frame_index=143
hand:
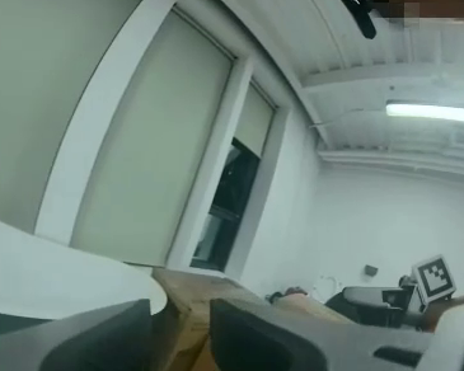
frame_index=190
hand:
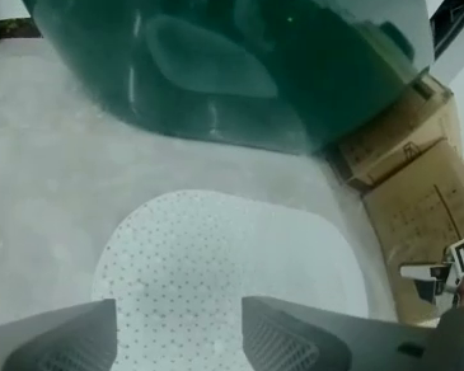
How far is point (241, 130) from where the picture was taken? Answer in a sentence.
In this image, the depth of point (241, 130) is roughly 0.46 meters.

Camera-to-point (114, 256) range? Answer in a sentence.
The scene depth at point (114, 256) is 0.21 meters.

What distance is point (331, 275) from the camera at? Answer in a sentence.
From where the picture was taken, point (331, 275) is about 0.43 meters away.

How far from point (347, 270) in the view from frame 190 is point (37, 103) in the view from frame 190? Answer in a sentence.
A string stretched from point (37, 103) in the view from frame 190 to point (347, 270) in the view from frame 190 would measure 0.90 meters.

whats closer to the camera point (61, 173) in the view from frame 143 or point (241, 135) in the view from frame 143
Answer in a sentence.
Between point (61, 173) in the view from frame 143 and point (241, 135) in the view from frame 143, the lens is nearest to point (61, 173) in the view from frame 143.

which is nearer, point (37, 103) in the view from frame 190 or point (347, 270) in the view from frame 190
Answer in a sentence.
In the depth comparison of point (37, 103) in the view from frame 190 and point (347, 270) in the view from frame 190, the closer one is point (37, 103) in the view from frame 190.

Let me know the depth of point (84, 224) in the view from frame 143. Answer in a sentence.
The depth of point (84, 224) in the view from frame 143 is 0.93 meters.

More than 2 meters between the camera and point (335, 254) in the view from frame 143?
yes

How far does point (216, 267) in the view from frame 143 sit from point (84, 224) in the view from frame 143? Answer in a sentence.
In the real scene, point (84, 224) in the view from frame 143 and point (216, 267) in the view from frame 143 are separated by 1.58 meters, point to point.

